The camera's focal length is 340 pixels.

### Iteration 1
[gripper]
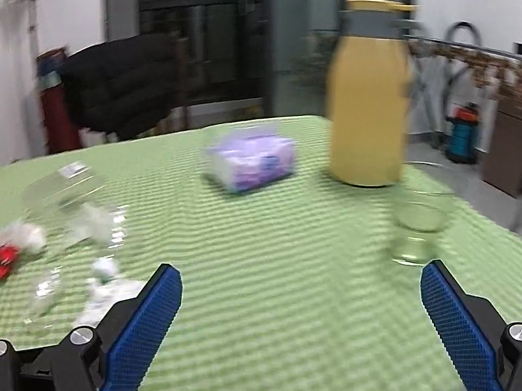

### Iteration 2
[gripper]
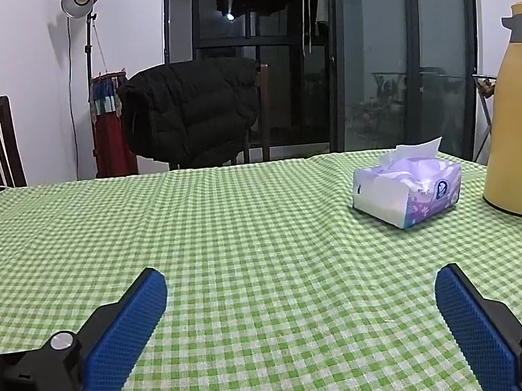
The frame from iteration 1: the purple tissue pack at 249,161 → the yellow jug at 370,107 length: 21 cm
